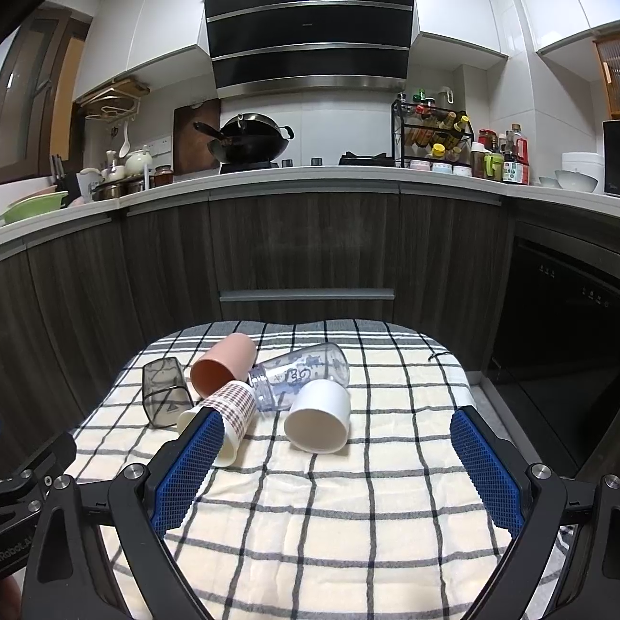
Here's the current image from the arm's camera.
Prompt: If you stretched a string from the white cup located at (317,418) straight to the checked cloth located at (381,528), how long would it be in inches? Roughly is fine. Use a full sentence.
Response: The distance from the white cup located at (317,418) to the checked cloth located at (381,528) is 5 inches.

Prompt: I want to know how far the wok located at (246,147) is from the camera. [inches] Roughly is fine. Use a full sentence.
Response: Looking through the camera, the wok located at (246,147) is about 36 inches away.

Prompt: is the white cup located at (317,418) over 1 inch wide
Response: yes

Prompt: How much distance lies between the black dishwasher located at (574,330) and the wok located at (246,147), point to point in inches? Roughly is fine. Use a full sentence.
Response: Between the black dishwasher located at (574,330) and the wok located at (246,147), the distance is 48 inches.

